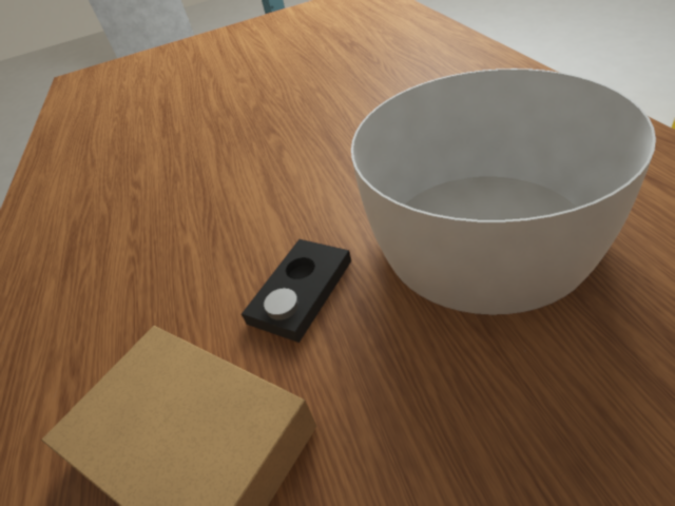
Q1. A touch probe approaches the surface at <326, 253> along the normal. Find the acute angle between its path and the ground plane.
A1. Approx. 90°

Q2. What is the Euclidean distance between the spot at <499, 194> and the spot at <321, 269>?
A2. Approx. 20 cm

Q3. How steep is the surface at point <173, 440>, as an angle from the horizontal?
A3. Approx. 0°

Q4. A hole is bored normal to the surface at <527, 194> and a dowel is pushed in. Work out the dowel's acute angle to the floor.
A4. Approx. 90°

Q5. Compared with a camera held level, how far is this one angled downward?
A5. Approx. 43°

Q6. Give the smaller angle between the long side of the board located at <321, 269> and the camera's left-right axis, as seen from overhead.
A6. Approx. 62°

